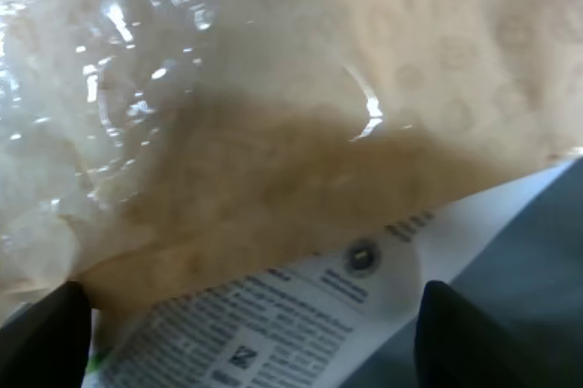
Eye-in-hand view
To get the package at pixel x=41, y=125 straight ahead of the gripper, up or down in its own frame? up
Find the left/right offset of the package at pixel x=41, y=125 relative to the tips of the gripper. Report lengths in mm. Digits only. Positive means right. -35
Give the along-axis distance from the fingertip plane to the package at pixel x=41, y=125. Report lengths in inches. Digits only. 0.3
